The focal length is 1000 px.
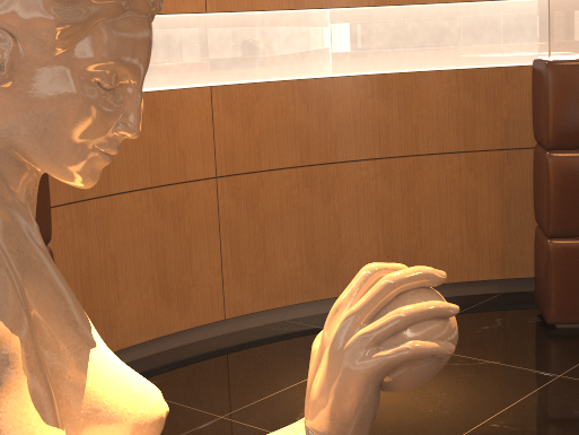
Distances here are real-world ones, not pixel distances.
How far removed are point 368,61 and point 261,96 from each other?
734 millimetres

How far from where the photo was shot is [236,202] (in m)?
5.76

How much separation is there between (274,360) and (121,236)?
3.44ft

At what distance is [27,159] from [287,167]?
16.3ft

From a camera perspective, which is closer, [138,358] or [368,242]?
[138,358]

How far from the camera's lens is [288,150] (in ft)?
19.3

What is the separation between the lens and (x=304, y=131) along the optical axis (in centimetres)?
592

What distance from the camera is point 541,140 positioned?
555cm

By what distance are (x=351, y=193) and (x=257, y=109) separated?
2.68 ft

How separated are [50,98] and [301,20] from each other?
5.02 metres

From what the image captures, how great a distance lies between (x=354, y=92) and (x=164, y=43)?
50.1 inches

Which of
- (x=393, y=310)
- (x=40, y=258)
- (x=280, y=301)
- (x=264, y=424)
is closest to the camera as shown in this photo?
(x=393, y=310)

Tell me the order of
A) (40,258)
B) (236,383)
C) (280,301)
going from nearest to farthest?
(40,258) → (236,383) → (280,301)

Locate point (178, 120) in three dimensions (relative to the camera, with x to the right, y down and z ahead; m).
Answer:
(-0.61, -0.53, 5.46)

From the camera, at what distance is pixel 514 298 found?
6329 mm

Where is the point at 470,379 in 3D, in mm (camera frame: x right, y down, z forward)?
(883, 788, 4934)

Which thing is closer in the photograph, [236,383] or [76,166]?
[76,166]

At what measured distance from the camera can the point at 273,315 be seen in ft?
19.9

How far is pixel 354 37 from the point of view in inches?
235

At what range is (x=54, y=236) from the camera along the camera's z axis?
4920mm

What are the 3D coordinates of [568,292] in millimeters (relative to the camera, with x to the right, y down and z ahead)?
(1543, 411, 5577)

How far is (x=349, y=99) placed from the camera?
601cm

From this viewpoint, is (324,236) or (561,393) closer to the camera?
(561,393)
